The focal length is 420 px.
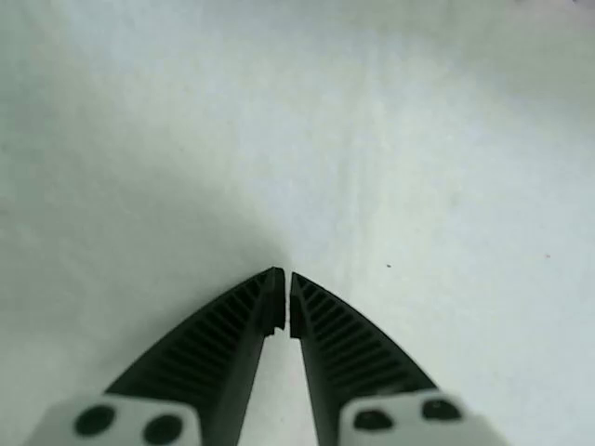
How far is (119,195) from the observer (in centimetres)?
11.4

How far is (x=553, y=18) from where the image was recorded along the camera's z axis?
13.0 centimetres

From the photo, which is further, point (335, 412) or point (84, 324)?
point (84, 324)

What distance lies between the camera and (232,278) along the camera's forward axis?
0.400 ft

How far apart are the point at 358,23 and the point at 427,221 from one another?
0.062m

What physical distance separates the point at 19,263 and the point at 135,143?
0.044 metres

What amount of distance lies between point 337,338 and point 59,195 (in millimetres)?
81

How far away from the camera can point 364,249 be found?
12.8 centimetres

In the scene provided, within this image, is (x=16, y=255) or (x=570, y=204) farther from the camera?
(x=570, y=204)

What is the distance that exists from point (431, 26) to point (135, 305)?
11.7cm

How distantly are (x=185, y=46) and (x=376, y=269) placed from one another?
8.4 centimetres

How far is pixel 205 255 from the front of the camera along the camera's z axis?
4.72 inches

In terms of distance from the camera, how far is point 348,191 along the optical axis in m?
0.125

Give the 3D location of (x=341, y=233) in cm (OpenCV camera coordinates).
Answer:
(1.1, 0.3, 12.6)

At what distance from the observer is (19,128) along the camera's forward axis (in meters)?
0.108

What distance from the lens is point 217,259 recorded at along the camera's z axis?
0.396 feet

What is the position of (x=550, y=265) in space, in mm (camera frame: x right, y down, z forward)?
(82, 14, 140)

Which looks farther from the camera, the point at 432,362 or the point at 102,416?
the point at 432,362

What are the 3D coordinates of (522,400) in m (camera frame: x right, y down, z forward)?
(0.074, 0.061, 0.145)

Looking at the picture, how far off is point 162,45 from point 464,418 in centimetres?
11.1

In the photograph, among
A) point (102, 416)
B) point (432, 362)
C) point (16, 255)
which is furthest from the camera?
point (432, 362)

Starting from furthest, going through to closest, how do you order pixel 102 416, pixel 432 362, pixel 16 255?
pixel 432 362, pixel 16 255, pixel 102 416

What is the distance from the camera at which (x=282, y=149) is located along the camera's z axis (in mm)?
120
